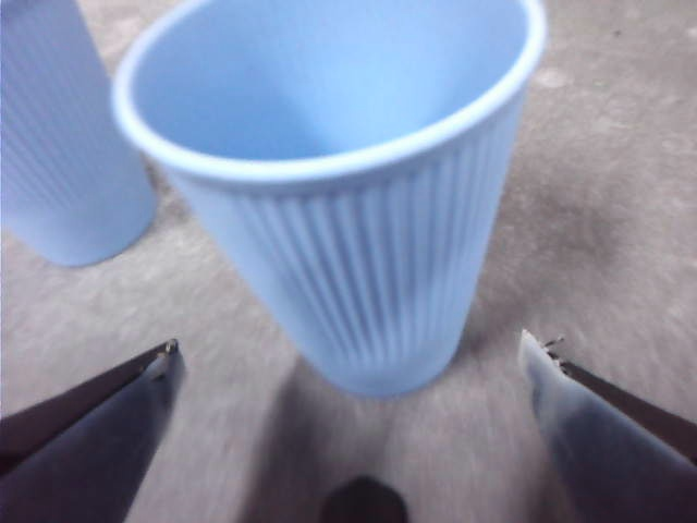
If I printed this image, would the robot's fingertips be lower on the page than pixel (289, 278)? yes
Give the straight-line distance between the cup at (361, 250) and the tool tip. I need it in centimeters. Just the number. 5.0
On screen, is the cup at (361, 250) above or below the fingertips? above
